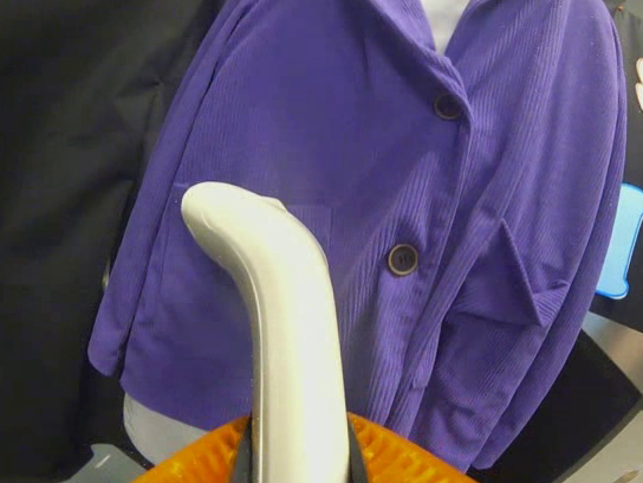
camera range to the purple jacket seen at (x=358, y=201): 10.4 inches
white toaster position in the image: No white toaster visible
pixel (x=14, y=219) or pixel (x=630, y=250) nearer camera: Pixel (x=14, y=219)
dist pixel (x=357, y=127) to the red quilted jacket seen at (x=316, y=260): Not in view
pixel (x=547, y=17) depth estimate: 8.8 inches
